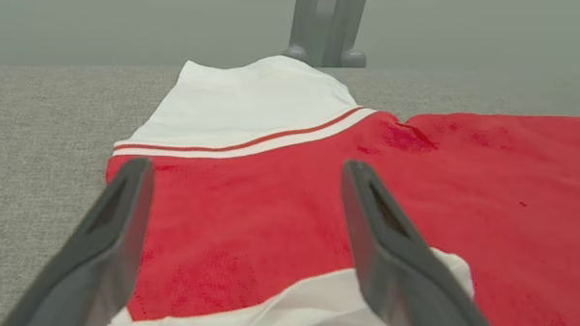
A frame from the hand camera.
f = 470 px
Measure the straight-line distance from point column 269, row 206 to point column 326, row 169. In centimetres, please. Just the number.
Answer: 4.2
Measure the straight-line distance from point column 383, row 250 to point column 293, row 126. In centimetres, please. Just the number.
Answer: 20.0
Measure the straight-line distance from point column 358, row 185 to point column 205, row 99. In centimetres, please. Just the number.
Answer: 22.3
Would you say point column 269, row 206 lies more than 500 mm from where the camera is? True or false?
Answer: false
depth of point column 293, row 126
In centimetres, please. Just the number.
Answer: 27.9
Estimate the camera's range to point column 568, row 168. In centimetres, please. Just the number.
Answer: 29.5
